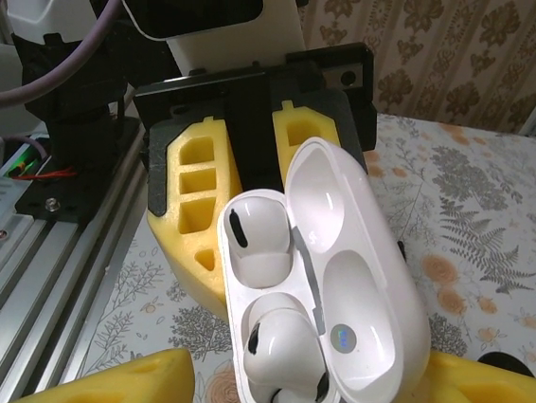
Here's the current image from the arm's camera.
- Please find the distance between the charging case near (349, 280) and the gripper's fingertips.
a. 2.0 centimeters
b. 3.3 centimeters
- b
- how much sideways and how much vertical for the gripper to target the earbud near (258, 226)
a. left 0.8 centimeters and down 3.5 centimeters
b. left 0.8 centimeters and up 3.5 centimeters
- b
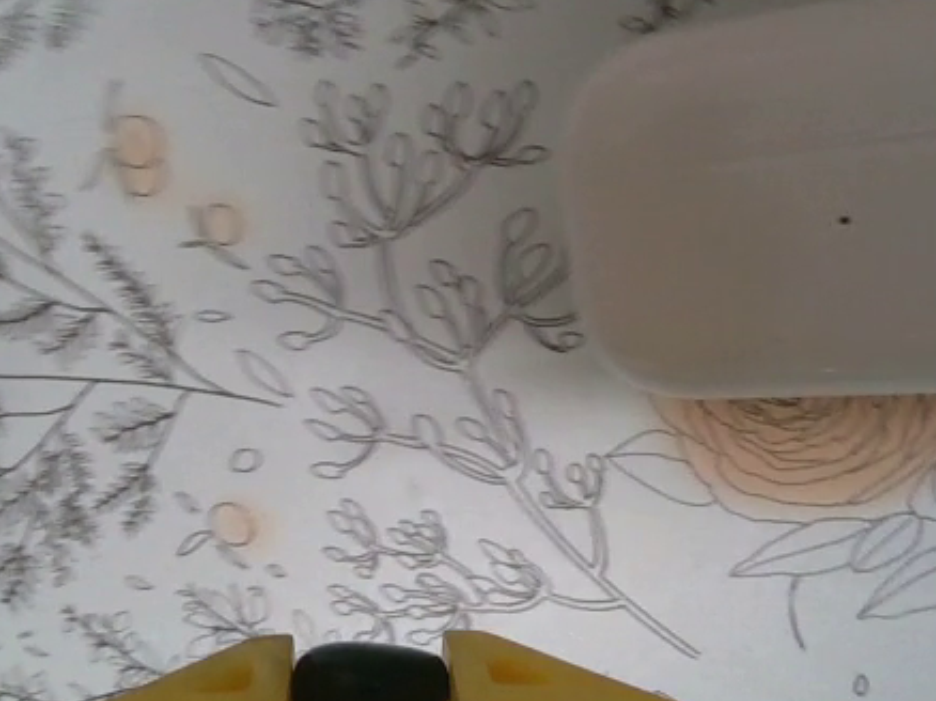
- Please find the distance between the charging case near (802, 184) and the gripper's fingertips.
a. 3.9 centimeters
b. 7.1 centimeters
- b
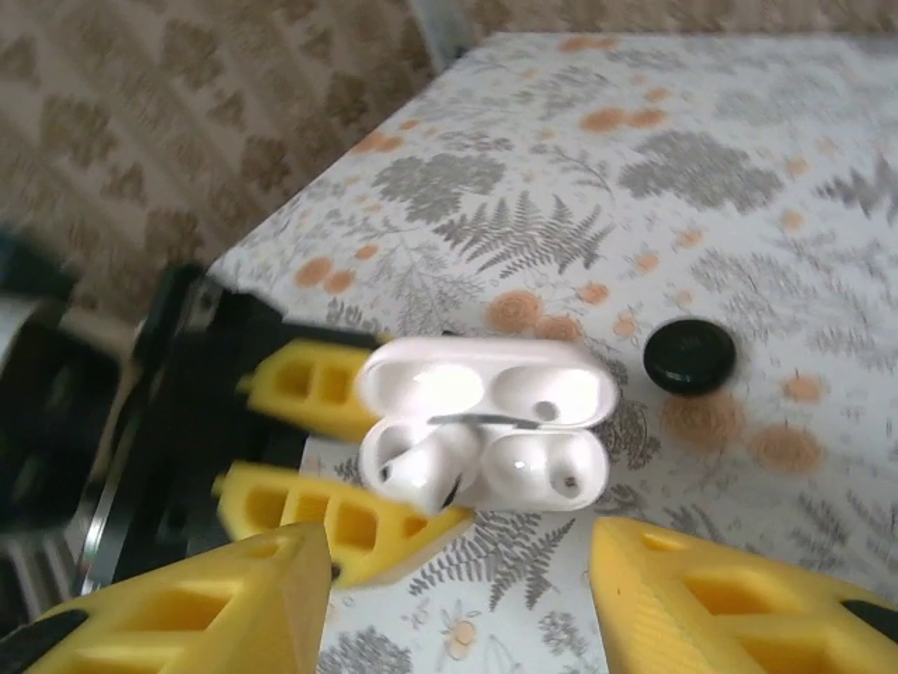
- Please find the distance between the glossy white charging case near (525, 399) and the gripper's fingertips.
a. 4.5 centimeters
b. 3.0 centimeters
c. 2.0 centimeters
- a
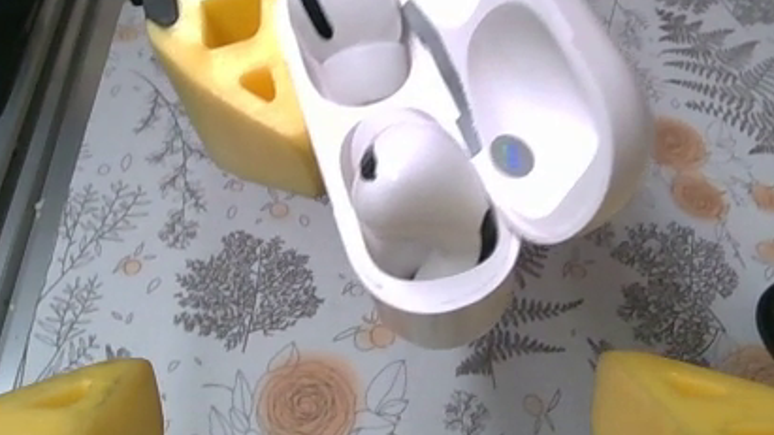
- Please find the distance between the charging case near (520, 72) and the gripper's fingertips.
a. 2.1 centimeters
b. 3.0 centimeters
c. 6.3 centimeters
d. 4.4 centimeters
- d
